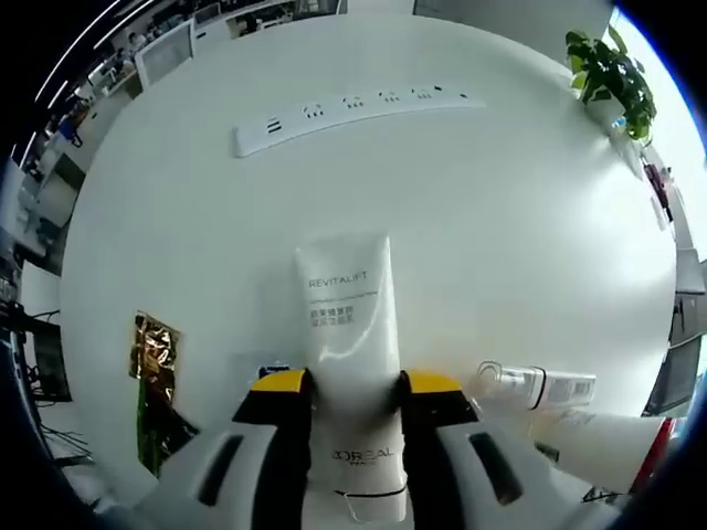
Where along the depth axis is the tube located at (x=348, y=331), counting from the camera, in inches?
About 4.0 in
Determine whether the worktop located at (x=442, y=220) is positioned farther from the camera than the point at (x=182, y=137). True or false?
False
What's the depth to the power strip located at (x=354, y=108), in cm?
About 19.6 cm
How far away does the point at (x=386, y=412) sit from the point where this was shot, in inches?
About 3.6 in
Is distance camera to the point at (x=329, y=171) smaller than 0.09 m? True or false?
False
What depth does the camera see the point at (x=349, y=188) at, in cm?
About 16.5 cm
